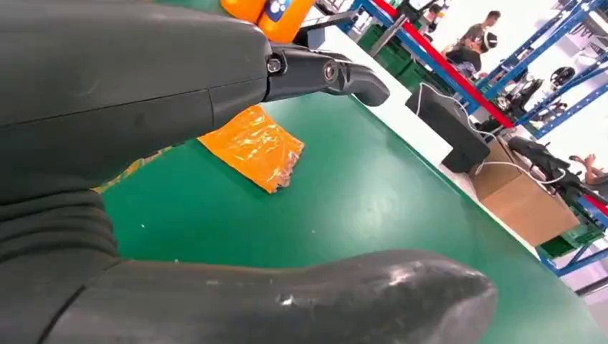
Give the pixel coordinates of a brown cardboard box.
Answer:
(528, 204)

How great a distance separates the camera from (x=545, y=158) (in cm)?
74.4
